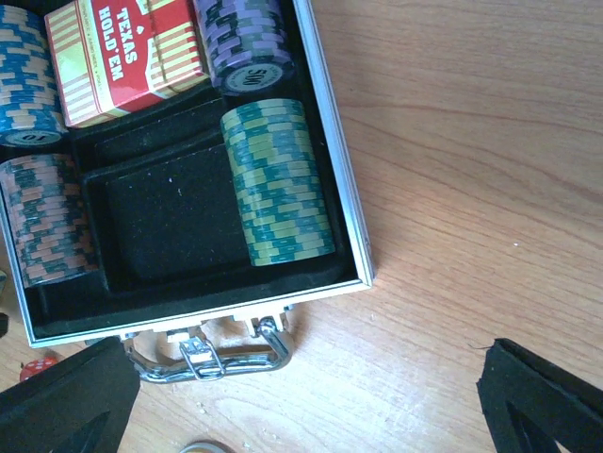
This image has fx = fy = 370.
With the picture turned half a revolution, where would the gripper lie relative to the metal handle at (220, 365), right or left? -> left
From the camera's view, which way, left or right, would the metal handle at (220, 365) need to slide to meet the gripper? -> right
